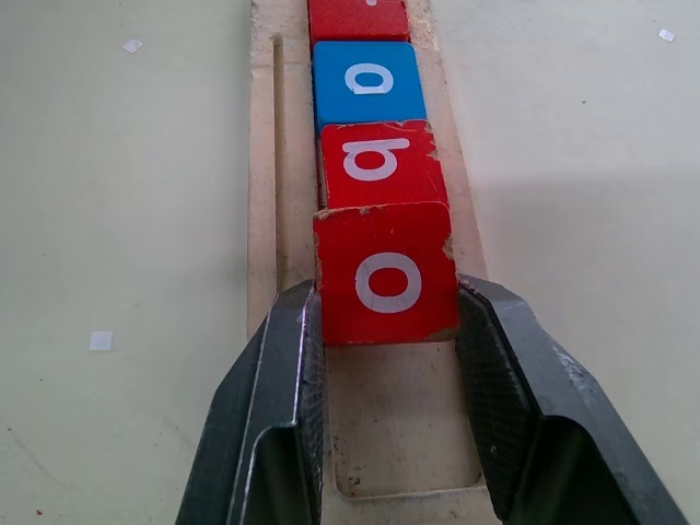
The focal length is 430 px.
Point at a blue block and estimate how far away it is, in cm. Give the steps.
Location: (380, 92)
Edge pixels: (315, 87), (418, 74)
Apparent size = √((418 - 315)² + (87 - 74)²) = 104 px
Real size ≈ 3.0 cm
Distance = focal length · real size / apparent size = 430 · 3.0 / 104 = 12.4 cm
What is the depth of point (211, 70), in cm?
13.6
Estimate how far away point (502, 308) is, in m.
0.08
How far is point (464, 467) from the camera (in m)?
0.09
